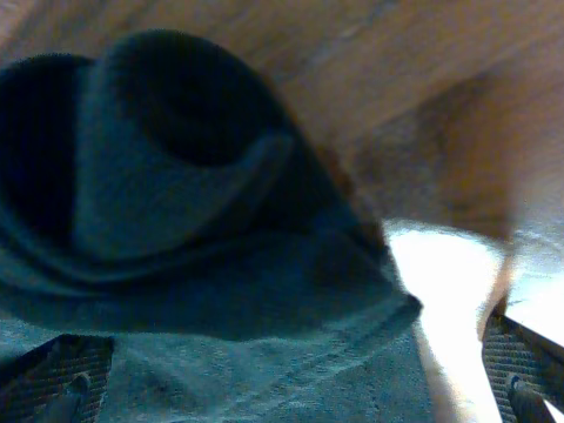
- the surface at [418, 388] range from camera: 0.11 m
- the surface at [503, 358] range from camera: 0.09 m
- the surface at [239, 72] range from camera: 0.07 m
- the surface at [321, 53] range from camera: 0.07 m
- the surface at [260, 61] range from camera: 0.07 m
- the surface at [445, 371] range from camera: 0.10 m
